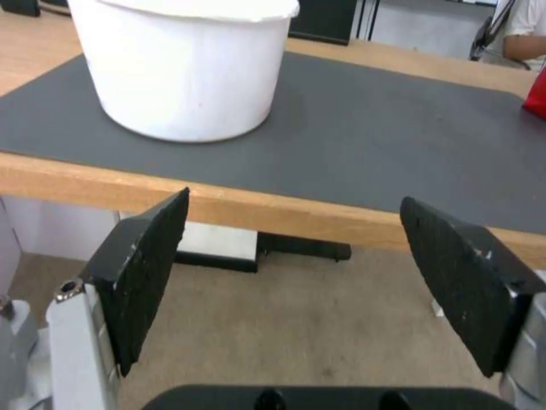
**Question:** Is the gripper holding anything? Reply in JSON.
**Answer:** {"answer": "no"}

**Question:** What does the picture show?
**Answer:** A gripper with two black fingers is open in front of a wooden-edged table with a dark grey surface and a white container on it.

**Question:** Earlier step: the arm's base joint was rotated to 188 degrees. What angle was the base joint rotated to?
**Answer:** The base joint was rotated to 188 degrees.

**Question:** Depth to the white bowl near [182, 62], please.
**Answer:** 22.3cm

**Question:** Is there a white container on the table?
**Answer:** Yes, a white container is on the table.

